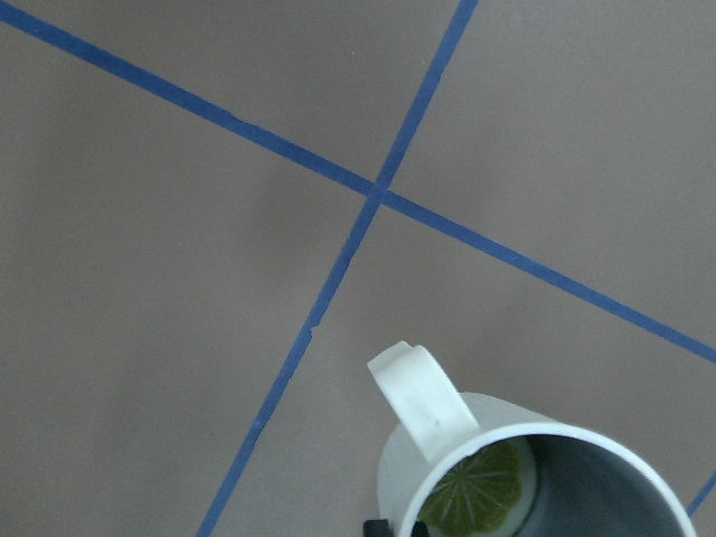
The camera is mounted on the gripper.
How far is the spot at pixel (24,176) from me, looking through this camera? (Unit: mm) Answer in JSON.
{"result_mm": 299}

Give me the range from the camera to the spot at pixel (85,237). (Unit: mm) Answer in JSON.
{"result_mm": 315}

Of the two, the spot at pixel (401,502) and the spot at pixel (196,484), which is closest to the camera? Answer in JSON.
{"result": "spot at pixel (401,502)"}

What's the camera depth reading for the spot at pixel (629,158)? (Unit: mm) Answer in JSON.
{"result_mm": 354}

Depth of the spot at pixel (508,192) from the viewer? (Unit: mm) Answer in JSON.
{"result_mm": 348}

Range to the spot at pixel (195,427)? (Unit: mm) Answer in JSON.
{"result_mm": 363}

